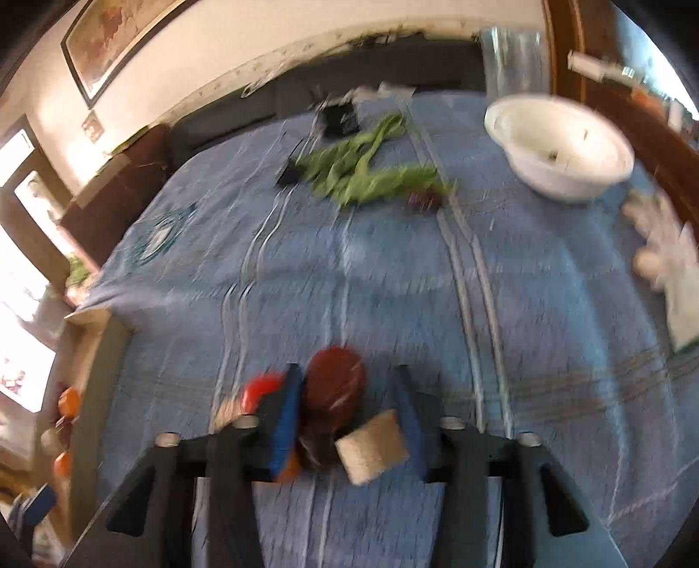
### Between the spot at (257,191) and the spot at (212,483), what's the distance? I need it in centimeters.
Estimated: 31.3 centimeters.

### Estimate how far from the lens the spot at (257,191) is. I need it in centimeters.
That's 29.6 centimeters.

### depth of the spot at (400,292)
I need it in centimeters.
Looks like 15.8 centimeters.

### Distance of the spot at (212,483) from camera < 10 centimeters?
yes

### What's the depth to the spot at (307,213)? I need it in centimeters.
Around 23.4 centimeters.

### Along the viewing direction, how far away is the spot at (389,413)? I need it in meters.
That's 0.104 meters.

